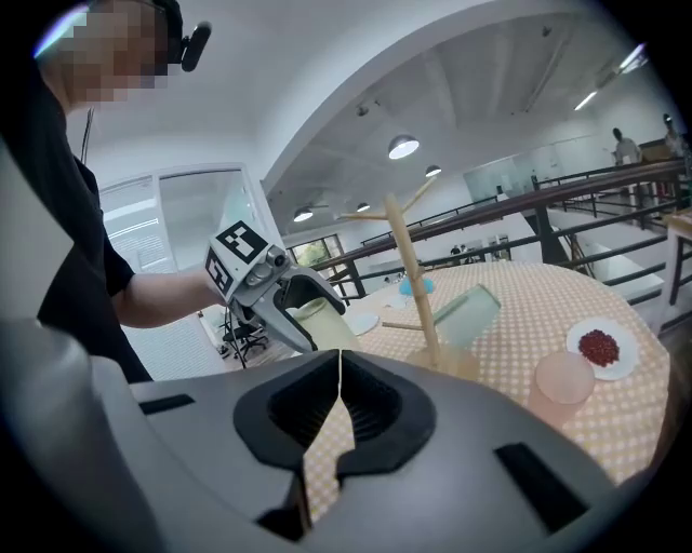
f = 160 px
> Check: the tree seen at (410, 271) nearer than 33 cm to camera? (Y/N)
Y
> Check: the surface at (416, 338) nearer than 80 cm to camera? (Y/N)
Y
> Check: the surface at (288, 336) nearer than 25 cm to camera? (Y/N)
Y
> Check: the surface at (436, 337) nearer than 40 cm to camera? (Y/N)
Y
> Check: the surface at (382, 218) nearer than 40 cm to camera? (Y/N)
Y
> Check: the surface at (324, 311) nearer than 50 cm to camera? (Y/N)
Y
